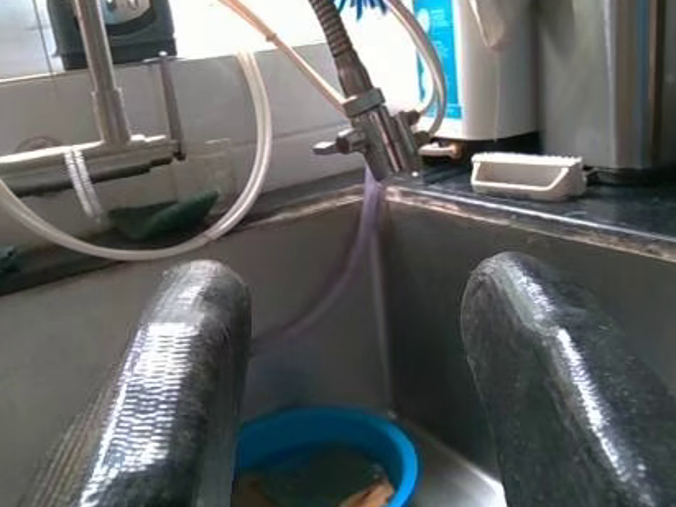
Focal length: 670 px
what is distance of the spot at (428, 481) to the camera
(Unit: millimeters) 530 mm
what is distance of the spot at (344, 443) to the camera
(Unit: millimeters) 543 mm
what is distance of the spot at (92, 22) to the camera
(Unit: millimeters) 453 mm
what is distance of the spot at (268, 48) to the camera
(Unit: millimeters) 560 mm
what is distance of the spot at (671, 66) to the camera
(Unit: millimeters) 450 mm
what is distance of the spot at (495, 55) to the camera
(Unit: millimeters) 512 mm
